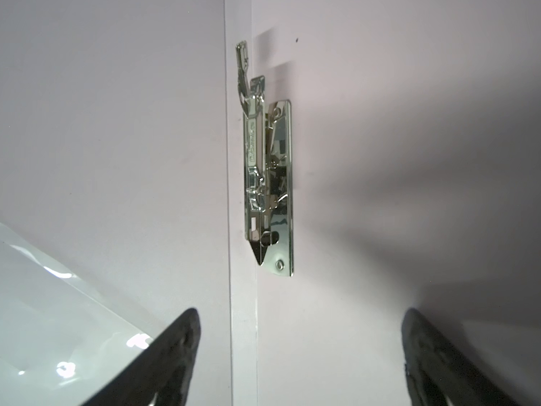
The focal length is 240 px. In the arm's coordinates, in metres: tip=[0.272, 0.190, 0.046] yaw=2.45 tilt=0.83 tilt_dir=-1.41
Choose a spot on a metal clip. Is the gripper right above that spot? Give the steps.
Metal clip: pixel (267, 124)
Where the gripper would land: (345, 292)
Offset right in the image ≈ -0.049 m
Offset up in the image ≈ 0.087 m
Image right, in the arm's axes = (cos(yaw), sin(yaw)) = (cos(2.45), sin(2.45)) = (-0.770, 0.638)
Image up, in the arm's axes = (-sin(yaw), cos(yaw)) = (-0.638, -0.770)
Move = offset right × image right + offset up × image up = -0.049 × (-0.770, 0.638) + 0.087 × (-0.638, -0.770) = (-0.018, -0.098) m
Goal = tip + move = (0.272, 0.190) + (-0.018, -0.098) = (0.254, 0.092) m
Length of the move = √((-0.018)² + (-0.098)²) = 0.100 m
Lined up (within 0.02 m)? 0.100 ≥ 0.02, so no
